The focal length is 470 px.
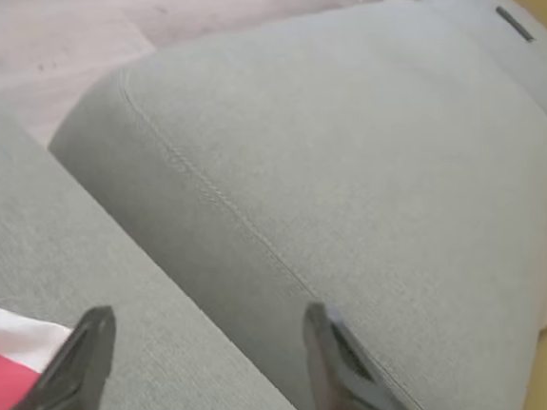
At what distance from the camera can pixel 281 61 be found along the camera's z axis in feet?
1.977

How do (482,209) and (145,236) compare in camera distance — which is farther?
(482,209)

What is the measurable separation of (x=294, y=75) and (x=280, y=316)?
302 mm

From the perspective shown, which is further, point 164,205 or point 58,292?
point 164,205

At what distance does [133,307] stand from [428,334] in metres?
0.296

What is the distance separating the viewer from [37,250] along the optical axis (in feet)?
0.804

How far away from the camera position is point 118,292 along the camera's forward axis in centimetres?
26.2

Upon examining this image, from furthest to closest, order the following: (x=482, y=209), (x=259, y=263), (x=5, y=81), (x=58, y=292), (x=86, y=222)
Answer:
(x=5, y=81) > (x=482, y=209) > (x=259, y=263) > (x=86, y=222) > (x=58, y=292)

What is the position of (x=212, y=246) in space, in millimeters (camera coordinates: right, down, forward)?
(-56, 38, 428)

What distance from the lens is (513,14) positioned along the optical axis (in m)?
1.772

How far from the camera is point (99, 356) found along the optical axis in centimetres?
8.8

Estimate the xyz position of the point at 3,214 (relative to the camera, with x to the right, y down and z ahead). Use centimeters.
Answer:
(-15.2, 0.4, 24.8)

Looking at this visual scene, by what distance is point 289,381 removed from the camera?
42.0cm

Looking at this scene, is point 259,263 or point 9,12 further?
point 9,12

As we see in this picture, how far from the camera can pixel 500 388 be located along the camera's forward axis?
18.69 inches

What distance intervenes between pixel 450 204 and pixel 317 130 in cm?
19.5

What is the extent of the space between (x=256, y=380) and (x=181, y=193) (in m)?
0.197

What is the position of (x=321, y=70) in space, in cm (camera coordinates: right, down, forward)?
(5.6, -16.4, 63.4)

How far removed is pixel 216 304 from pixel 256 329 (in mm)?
44

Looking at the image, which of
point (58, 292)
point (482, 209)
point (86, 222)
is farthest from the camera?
point (482, 209)

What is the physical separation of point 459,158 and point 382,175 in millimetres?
208

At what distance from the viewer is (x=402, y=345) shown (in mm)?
426

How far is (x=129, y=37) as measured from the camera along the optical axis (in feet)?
3.724
